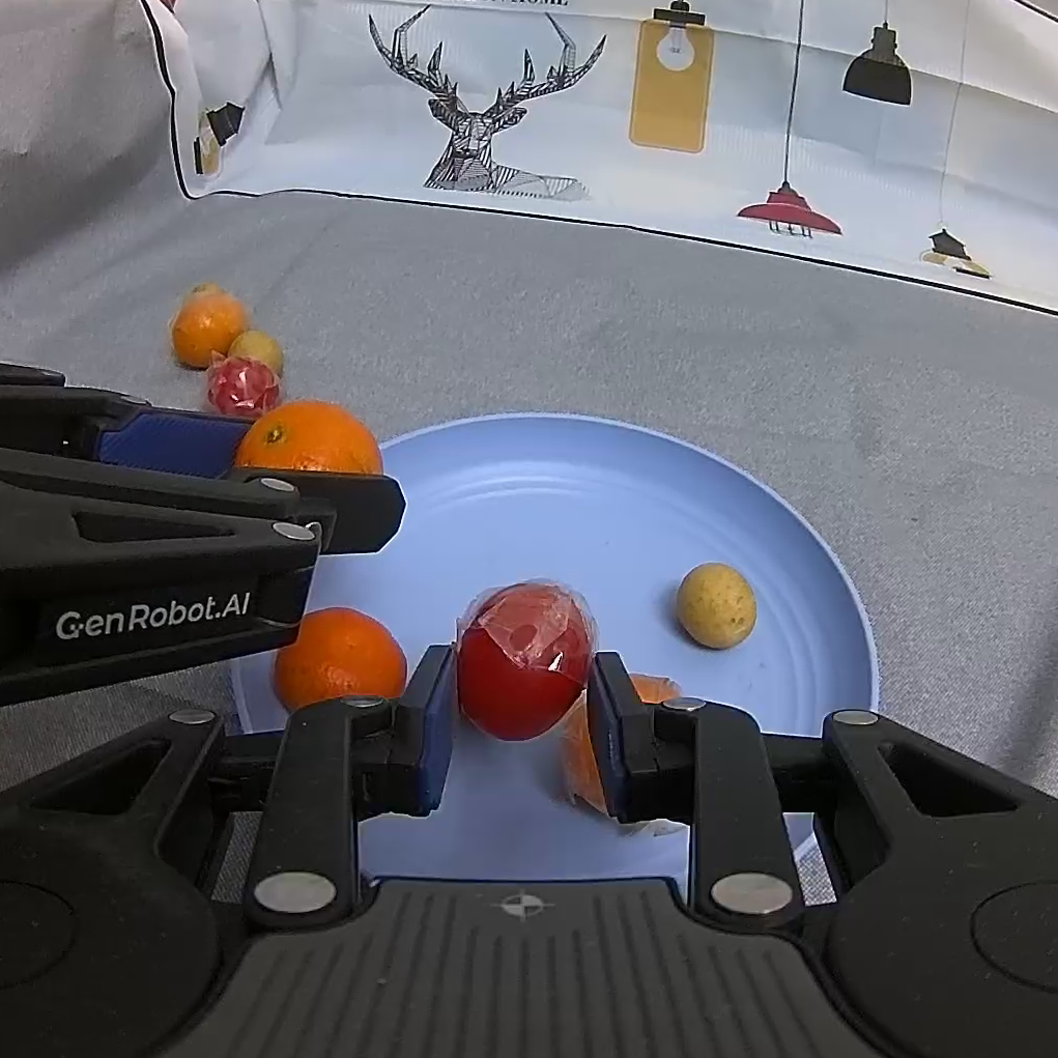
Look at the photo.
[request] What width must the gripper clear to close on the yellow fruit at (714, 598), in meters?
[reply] It measures about 0.029 meters.
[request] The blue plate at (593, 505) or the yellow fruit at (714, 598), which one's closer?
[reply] the yellow fruit
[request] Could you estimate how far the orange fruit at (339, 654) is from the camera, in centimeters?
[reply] It's 21.1 centimeters away.
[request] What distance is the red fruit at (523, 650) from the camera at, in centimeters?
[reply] I'd estimate 13.8 centimeters.
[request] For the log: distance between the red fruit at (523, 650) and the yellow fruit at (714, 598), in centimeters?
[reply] It comes to 12.5 centimeters.
